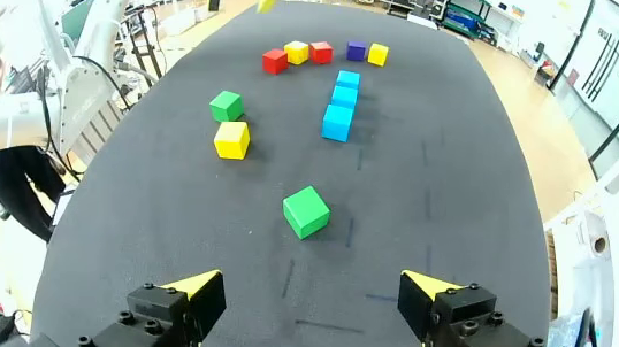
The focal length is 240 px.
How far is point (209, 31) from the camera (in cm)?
214.3
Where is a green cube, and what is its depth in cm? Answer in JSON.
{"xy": [227, 108], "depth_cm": 26.8}
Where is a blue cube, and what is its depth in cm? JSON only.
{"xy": [337, 120], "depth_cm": 26.6}
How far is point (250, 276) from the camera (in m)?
0.199
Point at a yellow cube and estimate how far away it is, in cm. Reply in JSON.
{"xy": [232, 137], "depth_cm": 24.1}
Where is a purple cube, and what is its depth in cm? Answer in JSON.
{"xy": [357, 48], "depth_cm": 37.8}
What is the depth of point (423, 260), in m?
0.217
